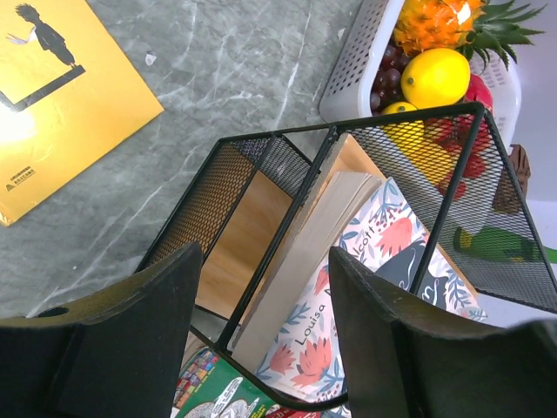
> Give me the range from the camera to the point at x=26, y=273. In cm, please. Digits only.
26.1
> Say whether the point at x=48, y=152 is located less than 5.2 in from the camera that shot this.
Nope.
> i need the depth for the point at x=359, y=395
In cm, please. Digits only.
9.4
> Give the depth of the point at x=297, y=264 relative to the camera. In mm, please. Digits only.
185
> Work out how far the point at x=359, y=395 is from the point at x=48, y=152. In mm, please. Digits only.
265
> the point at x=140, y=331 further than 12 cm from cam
Nope.
